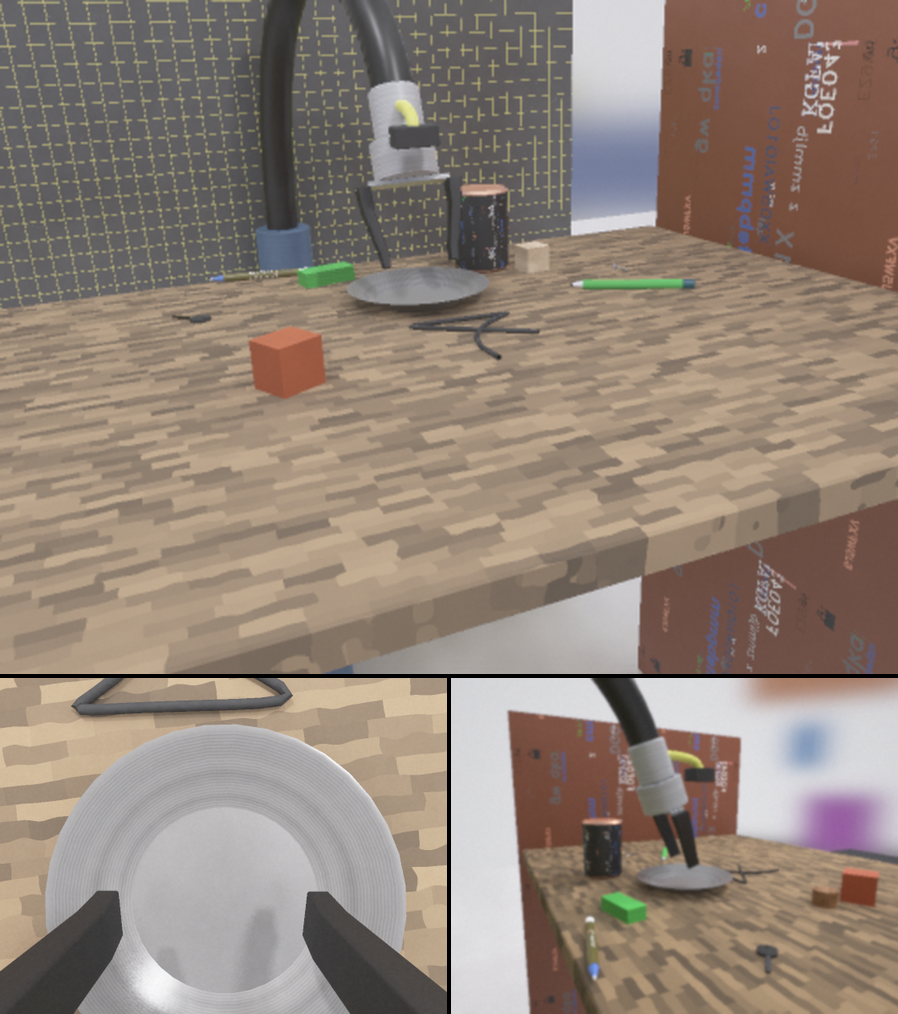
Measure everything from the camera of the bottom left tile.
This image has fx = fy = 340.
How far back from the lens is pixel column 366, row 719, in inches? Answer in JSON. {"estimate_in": 7.1}
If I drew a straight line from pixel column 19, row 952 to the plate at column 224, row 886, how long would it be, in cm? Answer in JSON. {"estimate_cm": 11.5}
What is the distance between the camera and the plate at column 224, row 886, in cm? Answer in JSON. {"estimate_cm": 17.6}
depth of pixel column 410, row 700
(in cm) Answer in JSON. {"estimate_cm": 18.1}
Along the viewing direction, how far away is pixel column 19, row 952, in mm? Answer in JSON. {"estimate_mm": 180}
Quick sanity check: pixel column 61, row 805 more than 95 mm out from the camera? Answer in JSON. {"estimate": true}
